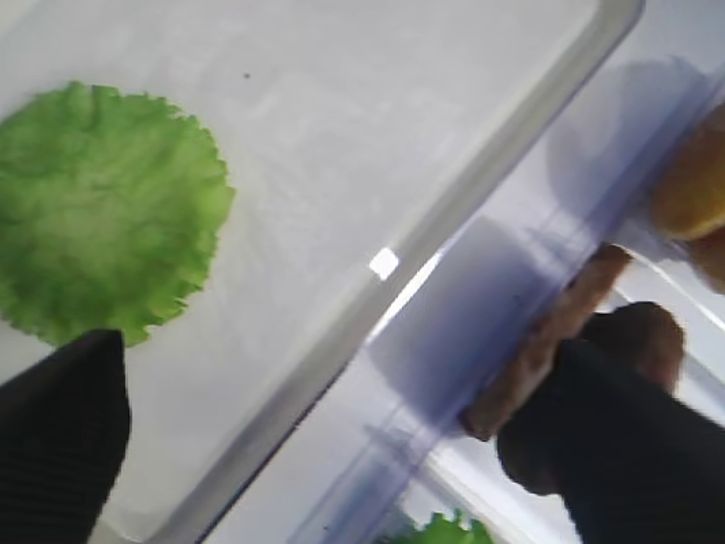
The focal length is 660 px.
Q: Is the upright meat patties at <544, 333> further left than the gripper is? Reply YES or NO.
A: NO
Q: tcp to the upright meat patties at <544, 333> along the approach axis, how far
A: Roughly 9.8 centimeters
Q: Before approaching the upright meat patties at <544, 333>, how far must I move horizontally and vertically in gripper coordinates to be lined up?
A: Right 7.0 centimeters; down 5.0 centimeters
